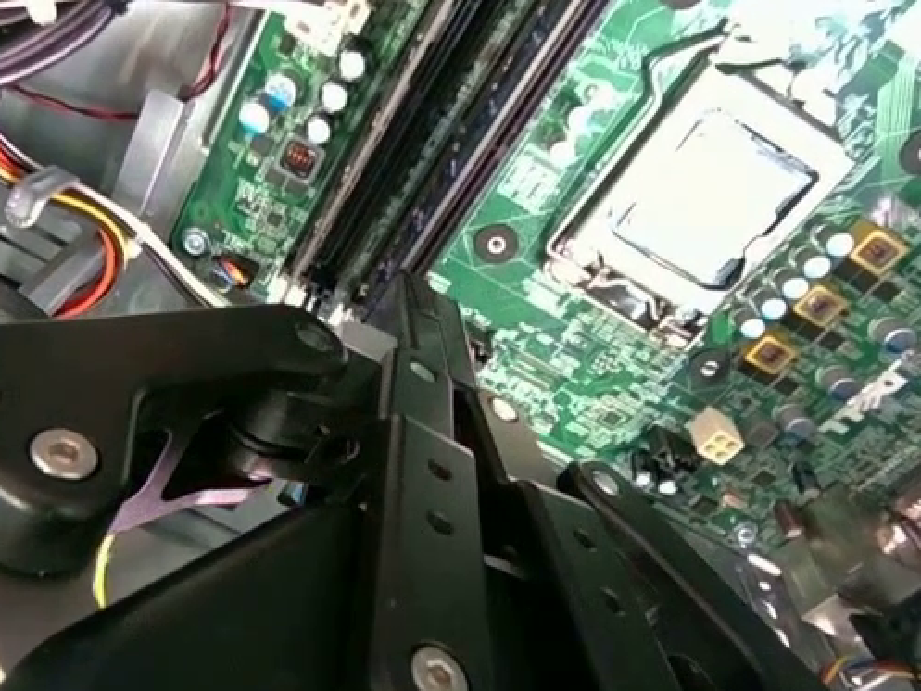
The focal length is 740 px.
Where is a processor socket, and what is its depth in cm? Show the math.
Position in the image: (725, 169)
Edges: (619, 151), (769, 253)
Apparent size = sqrt((769 - 619)**2 + (253 - 151)**2) = 181 px
True size ~ 4.8 cm
Depth = focal length * true size / apparent size = 740 * 4.8 / 181 = 19.6 cm
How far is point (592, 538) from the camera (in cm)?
9.7
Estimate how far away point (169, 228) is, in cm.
21.7
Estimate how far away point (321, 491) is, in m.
0.113
